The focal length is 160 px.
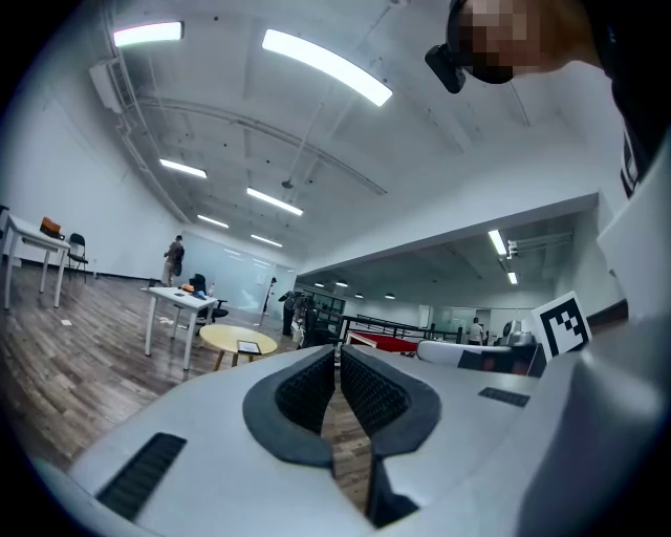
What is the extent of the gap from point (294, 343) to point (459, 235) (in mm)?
4026

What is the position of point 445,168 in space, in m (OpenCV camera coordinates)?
(1.509, -1.387, 1.746)

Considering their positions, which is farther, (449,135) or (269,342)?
(449,135)

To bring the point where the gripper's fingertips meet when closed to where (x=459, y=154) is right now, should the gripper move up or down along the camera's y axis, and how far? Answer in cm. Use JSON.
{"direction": "up", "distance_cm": 158.2}

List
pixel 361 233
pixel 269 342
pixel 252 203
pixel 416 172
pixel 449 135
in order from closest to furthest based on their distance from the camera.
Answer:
1. pixel 269 342
2. pixel 449 135
3. pixel 416 172
4. pixel 361 233
5. pixel 252 203

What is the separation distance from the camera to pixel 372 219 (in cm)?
300.5

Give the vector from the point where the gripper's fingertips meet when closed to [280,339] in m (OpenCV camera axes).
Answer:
(-1.446, 1.782, 3.606)

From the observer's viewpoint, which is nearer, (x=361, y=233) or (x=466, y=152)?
(x=466, y=152)

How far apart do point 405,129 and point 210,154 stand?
431.9 centimetres

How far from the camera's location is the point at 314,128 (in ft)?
6.49

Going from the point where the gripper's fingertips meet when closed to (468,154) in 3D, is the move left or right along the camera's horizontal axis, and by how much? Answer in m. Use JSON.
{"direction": "right", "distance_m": 1.692}

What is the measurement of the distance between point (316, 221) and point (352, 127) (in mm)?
3632

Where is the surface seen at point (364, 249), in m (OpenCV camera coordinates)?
(0.521, -0.350, 2.970)

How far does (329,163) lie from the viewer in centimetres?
251.5

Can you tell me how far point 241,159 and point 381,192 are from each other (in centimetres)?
328.5

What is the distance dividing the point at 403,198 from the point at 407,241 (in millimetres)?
843

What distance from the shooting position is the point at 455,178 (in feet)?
5.19

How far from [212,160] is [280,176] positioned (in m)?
1.99

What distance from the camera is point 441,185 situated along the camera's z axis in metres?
1.76

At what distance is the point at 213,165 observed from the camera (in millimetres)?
3181

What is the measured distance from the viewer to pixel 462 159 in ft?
4.93

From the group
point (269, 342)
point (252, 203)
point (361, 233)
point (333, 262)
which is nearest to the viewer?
point (269, 342)

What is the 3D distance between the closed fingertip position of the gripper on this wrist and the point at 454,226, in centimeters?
197.7

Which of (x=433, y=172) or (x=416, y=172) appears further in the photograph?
(x=416, y=172)

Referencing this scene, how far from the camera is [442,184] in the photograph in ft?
5.72

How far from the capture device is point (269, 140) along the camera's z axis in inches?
95.23

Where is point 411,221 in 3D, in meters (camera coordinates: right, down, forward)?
(1.066, -0.654, 2.099)
